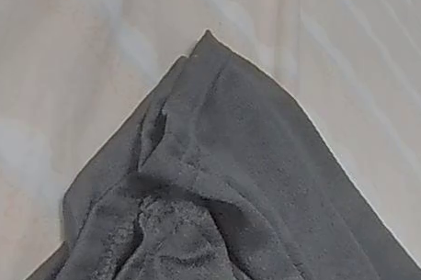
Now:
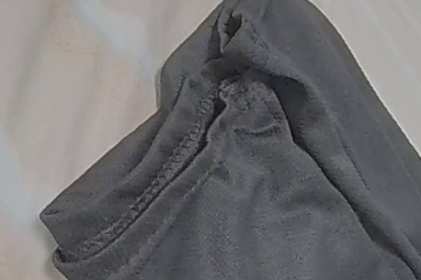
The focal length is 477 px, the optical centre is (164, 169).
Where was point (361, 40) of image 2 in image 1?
[332, 104]
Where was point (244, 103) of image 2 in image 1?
[170, 225]
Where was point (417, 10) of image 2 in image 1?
[400, 54]
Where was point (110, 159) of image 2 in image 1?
out of view
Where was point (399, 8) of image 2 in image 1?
[379, 55]
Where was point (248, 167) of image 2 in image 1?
out of view
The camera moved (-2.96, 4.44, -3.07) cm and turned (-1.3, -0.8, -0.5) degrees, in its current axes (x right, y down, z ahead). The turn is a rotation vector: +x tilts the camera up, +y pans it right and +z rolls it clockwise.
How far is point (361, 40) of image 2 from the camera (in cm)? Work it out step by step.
Match in image 1: (332, 104)
Lens distortion: too large to triangulate
Depth: about 31.2 cm
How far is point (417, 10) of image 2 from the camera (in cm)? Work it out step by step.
Match in image 1: (400, 54)
Lens distortion: too large to triangulate
Depth: about 41.3 cm
